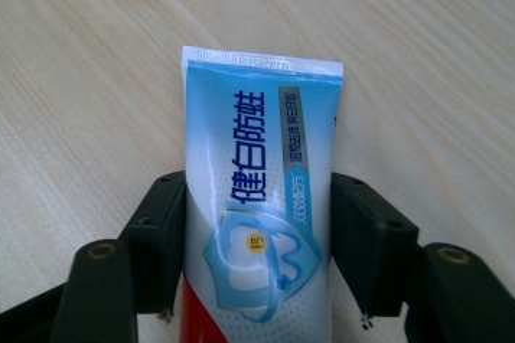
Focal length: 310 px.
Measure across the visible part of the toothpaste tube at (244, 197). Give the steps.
Actual size: about 3.8 cm
Opposite edges: (187, 195), (327, 201)
Size in the image = sqrt((327 - 187)^2 + (201 - 195)^2) = 140 px
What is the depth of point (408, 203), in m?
0.112
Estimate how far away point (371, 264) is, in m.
0.070
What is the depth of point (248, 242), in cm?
7.4
